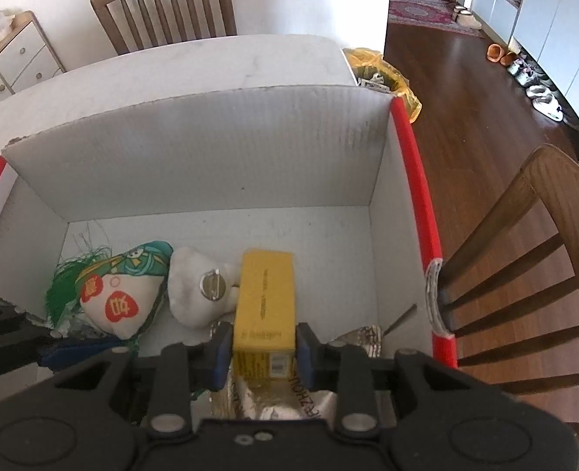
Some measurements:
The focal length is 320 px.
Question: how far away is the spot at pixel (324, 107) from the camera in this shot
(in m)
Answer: approx. 0.164 m

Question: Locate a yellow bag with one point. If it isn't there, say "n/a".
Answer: (384, 74)

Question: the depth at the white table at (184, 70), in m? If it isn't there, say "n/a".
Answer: approx. 0.359 m

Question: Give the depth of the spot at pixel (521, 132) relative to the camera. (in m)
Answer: approx. 1.325 m

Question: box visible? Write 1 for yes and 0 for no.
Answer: 1

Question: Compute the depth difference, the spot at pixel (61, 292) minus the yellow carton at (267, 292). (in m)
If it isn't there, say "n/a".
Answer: approx. 0.072 m

